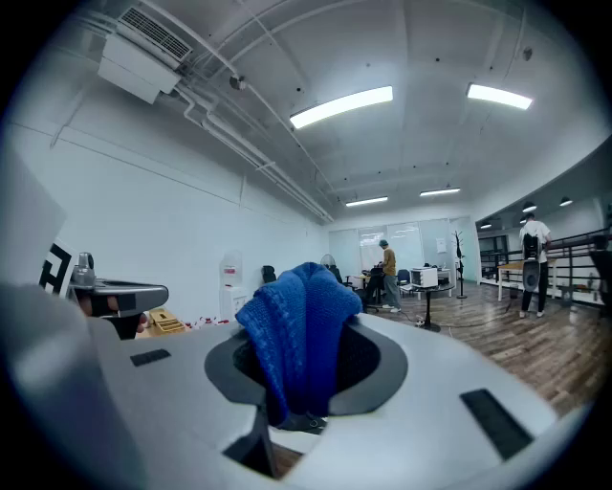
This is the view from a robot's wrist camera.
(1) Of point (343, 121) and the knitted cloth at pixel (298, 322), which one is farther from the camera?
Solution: In this photo, of the knitted cloth at pixel (298, 322) and point (343, 121), the more distant one is point (343, 121).
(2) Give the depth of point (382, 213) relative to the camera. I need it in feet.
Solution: The depth of point (382, 213) is 14.5 feet.
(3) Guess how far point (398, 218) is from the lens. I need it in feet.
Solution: From the lens, point (398, 218) is about 13.6 feet away.
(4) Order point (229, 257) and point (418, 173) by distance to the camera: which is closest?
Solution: Of the two, point (229, 257) and point (418, 173), the one nearest the camera is point (229, 257).
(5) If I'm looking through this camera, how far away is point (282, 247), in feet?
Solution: The distance between the lens and point (282, 247) is 10.4 feet.
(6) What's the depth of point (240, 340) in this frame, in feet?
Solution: The depth of point (240, 340) is 0.2 feet.
